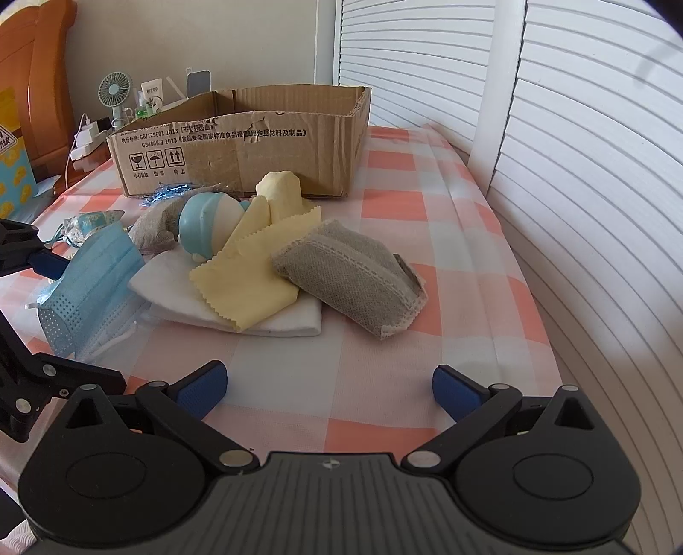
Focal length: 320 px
**For the folded white cloth at (295, 320) and the open cardboard box at (239, 145), which is farther from the camera?
[a] the open cardboard box
[b] the folded white cloth**
a

**What is the direct line distance between the folded white cloth at (295, 320) and the open cardboard box at (239, 145)?
[a] 0.071 m
[b] 0.108 m
[c] 0.165 m
[d] 0.252 m**
c

**Tell me the distance between the small green desk fan at (114, 92) and the blue-and-white plush ball at (209, 229).
[a] 1.259 m
[b] 0.514 m
[c] 0.328 m
[d] 0.804 m**
d

**I'd like the distance from the camera to the small green desk fan at (114, 92).
[a] 0.568 m
[b] 0.283 m
[c] 0.141 m**
a

**Is the blue-and-white plush ball at (209, 229) or is the surface at (117, 211) the farther one from the camera?
[a] the surface at (117, 211)
[b] the blue-and-white plush ball at (209, 229)**
a

**Compute the depth of the surface at (547, 124) in camera coordinates.
[a] 0.239 m
[b] 0.364 m**
a

**Taking the surface at (323, 482) as the reference, how far behind it is the surface at (372, 76) in depth?
[a] 1.305 m
[b] 0.595 m
[c] 0.271 m**
b

**depth from camera for the surface at (199, 226)
[a] 0.180 m
[b] 0.089 m**
a

